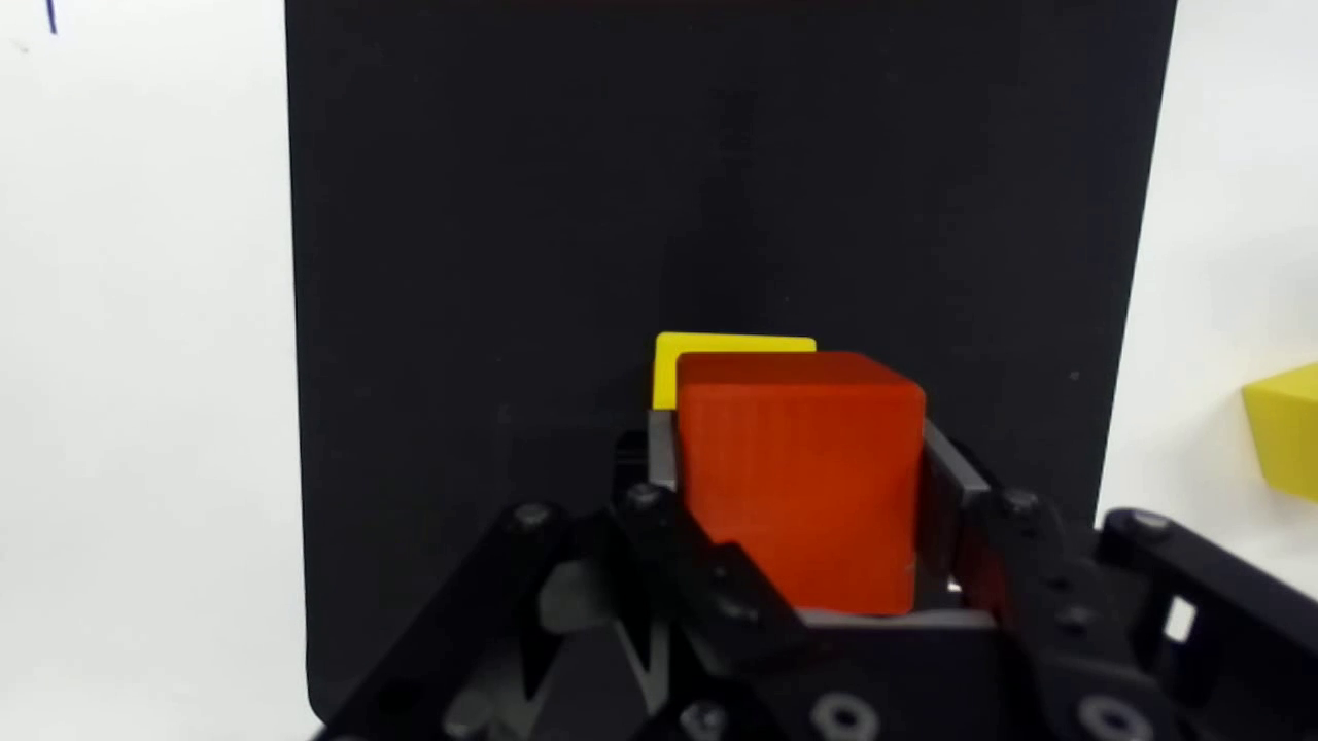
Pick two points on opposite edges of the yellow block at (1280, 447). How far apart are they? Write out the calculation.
Physical span ≈ 5.2 cm
Edge pixels: (1280, 375), (1280, 490)
Apparent span = 490 - 375 = 115 px
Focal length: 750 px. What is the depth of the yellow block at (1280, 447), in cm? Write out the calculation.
Distance = focal length × physical span / apparent span = 750 × 5.2 / 115 = 33.9 cm
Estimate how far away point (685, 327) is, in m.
0.34
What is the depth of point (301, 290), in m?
0.34
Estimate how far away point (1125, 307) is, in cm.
33.1
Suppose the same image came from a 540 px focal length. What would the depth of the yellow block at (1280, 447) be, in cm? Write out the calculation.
Distance = focal length × physical span / apparent span = 540 × 5.2 / 115 = 24.4 cm
